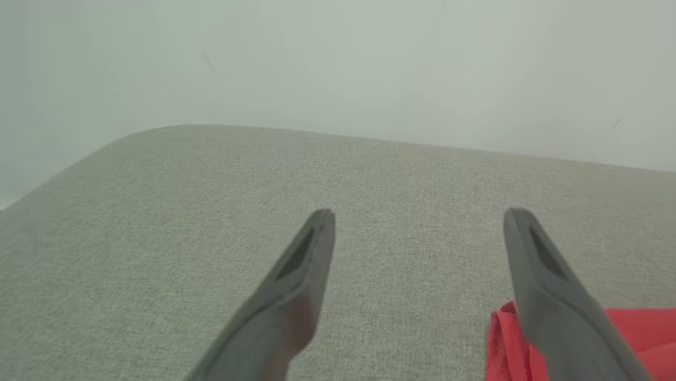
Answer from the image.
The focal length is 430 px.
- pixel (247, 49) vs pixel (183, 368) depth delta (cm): 40
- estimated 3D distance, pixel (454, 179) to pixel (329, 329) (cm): 19
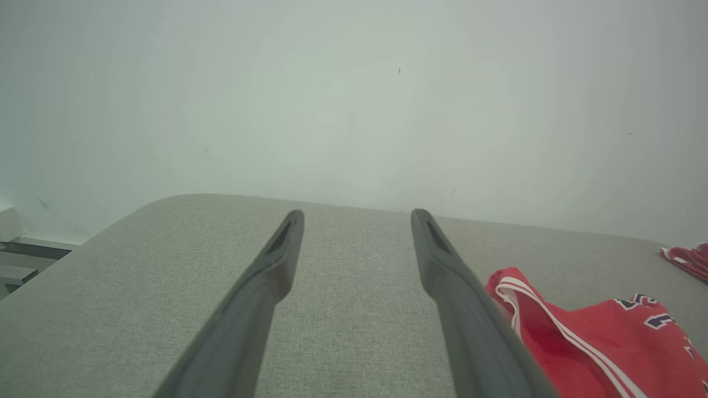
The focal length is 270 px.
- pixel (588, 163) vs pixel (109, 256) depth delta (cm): 32
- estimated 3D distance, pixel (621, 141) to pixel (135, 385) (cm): 94
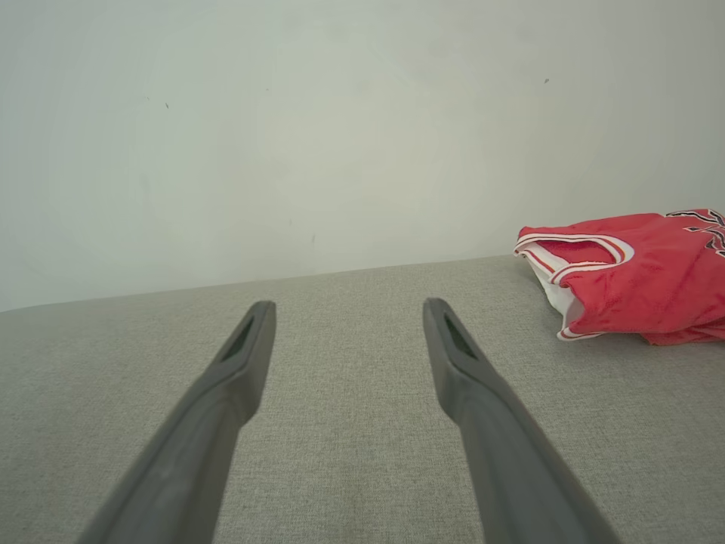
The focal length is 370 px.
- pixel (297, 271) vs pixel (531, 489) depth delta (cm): 62
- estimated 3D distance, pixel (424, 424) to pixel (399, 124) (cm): 48
